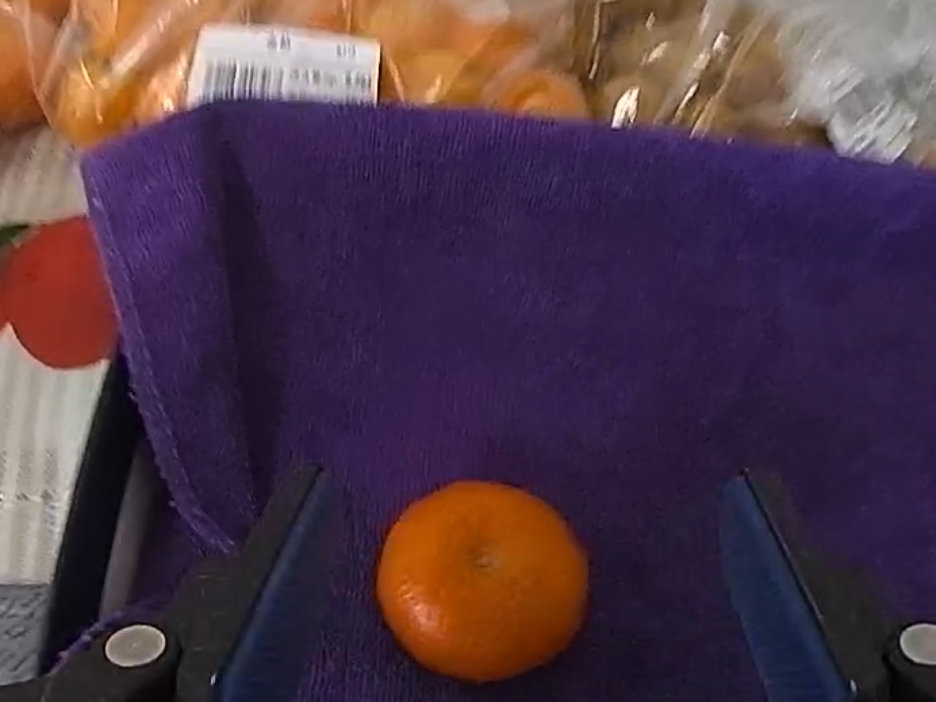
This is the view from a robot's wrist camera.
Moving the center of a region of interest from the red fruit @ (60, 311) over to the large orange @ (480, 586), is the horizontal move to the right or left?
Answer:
right
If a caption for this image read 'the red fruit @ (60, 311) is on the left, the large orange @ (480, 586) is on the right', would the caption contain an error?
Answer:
no
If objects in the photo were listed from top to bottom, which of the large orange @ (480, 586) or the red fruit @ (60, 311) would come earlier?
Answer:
the red fruit
